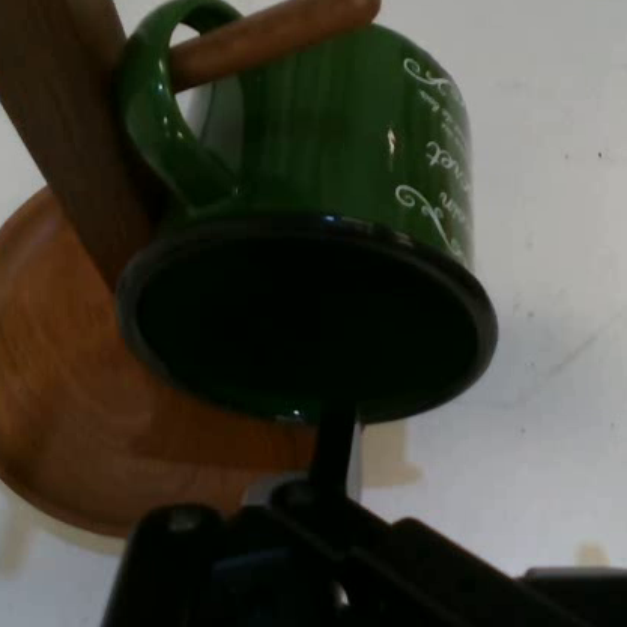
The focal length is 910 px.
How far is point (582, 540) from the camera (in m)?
0.29
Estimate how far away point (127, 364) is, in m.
0.31
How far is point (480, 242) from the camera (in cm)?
34.1
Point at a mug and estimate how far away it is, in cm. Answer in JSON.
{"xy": [304, 283], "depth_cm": 25.1}
